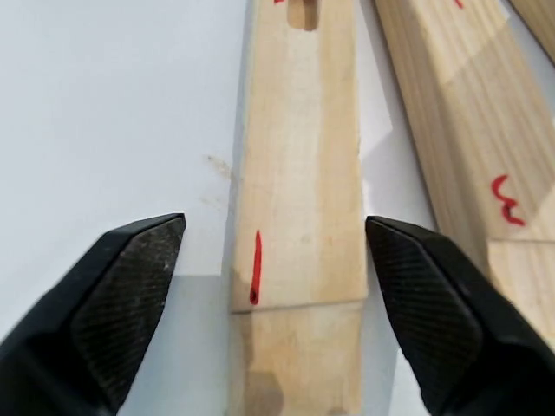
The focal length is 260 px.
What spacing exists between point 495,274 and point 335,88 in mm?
85

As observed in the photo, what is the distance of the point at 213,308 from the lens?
0.092 meters

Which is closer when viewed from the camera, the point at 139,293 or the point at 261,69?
the point at 139,293

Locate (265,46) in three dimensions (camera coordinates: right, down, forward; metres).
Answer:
(-0.004, -0.070, 0.109)

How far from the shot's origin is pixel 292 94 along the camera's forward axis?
104mm

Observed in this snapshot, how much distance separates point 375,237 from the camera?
9.0 cm

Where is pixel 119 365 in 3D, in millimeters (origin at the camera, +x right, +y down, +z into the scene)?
(-37, 36, 63)

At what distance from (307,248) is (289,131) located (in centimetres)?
4.5

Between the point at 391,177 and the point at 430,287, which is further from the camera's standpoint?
the point at 391,177

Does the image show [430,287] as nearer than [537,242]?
Yes

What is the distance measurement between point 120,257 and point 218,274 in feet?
0.127

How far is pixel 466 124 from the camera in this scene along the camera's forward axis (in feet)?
0.312

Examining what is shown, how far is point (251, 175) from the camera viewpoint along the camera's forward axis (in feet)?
0.306

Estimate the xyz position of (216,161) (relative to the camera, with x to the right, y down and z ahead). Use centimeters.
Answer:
(-2.5, -2.2, 11.0)

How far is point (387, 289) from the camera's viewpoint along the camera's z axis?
0.083 m

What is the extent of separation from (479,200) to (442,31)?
73mm

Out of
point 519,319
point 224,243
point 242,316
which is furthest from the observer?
point 224,243

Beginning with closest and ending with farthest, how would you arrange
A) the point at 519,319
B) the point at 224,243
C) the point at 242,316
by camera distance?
the point at 519,319, the point at 242,316, the point at 224,243

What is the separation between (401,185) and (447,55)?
0.053 metres

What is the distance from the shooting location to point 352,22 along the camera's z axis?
4.53 inches

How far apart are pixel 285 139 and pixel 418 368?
0.081 metres

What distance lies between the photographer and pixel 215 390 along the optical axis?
8.3cm

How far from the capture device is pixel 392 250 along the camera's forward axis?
0.075 meters
